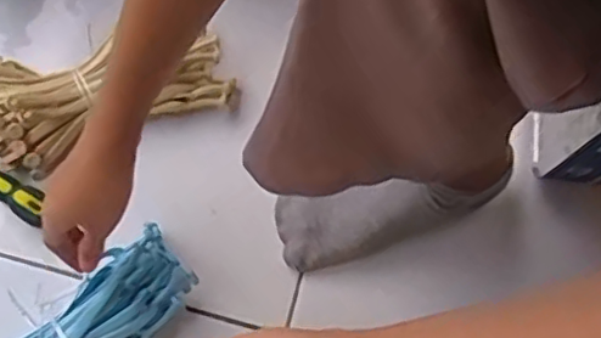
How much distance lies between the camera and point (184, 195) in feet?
2.00

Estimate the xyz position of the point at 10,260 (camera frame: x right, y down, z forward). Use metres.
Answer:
(-0.247, 0.078, 0.590)

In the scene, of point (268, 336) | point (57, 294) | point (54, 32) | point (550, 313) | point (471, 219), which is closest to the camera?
point (550, 313)

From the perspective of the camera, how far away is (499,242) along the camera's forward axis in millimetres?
651

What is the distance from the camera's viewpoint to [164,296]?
0.56 m

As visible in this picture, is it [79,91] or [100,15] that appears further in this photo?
[100,15]

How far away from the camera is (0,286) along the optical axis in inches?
23.00

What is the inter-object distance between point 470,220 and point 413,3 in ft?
1.23

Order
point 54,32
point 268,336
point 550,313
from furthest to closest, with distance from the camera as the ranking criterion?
1. point 54,32
2. point 268,336
3. point 550,313

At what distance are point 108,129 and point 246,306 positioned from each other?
246mm

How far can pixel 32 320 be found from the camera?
0.57m

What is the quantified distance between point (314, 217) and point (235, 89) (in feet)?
0.47

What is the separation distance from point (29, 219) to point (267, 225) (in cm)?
20.2

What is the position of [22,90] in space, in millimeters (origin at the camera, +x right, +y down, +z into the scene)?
(-237, -67, 599)

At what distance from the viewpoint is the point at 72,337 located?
21.07 inches

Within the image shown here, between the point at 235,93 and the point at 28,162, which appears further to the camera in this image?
the point at 235,93

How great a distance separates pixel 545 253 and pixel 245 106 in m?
0.30

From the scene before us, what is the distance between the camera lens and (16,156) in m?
0.59

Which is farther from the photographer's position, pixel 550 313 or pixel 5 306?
pixel 5 306

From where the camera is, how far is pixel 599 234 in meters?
0.66

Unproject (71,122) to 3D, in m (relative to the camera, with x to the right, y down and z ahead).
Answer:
(-0.196, -0.040, 0.601)

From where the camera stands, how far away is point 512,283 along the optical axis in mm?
655

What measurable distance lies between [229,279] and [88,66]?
0.22 metres
